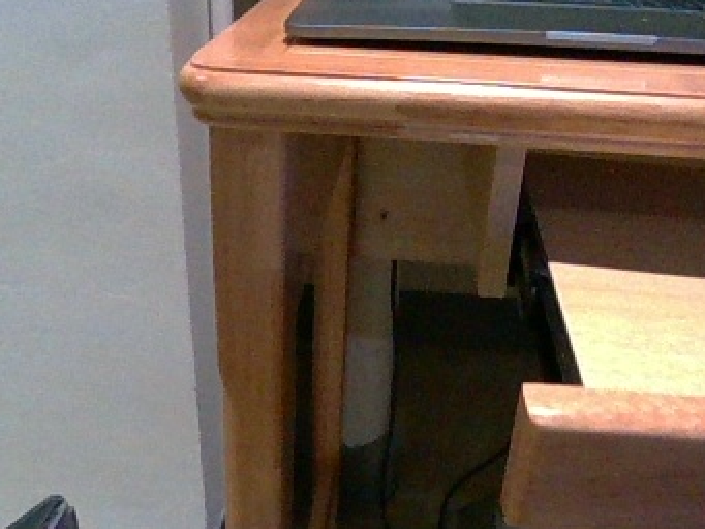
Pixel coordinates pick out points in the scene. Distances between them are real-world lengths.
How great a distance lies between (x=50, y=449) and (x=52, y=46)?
0.411m

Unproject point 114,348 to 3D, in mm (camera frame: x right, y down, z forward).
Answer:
(-226, 80, 776)

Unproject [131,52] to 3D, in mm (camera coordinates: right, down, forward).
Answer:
(-173, -164, 660)

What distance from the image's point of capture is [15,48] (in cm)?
66.3

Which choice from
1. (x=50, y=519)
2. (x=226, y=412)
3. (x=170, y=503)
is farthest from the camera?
(x=170, y=503)

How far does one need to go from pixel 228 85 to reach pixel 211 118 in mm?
17

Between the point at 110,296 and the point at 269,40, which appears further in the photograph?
the point at 110,296

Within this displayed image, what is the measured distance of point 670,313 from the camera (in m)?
0.357

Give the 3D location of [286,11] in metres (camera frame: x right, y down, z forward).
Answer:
(-0.039, -0.146, 0.500)

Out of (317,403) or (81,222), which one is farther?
(317,403)

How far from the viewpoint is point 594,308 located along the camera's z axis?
355 mm

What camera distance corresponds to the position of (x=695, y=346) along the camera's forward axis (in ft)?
1.091

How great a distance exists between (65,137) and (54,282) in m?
0.138

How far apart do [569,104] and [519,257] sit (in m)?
0.089

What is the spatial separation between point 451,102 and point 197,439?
1.825ft

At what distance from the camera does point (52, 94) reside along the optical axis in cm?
67.6

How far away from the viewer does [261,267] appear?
413 mm

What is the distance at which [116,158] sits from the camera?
0.696 m

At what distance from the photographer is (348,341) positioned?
1.031 m

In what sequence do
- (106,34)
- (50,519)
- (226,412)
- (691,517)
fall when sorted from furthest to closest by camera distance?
(106,34)
(226,412)
(691,517)
(50,519)

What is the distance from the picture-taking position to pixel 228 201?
15.74 inches

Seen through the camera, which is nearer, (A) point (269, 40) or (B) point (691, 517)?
(B) point (691, 517)
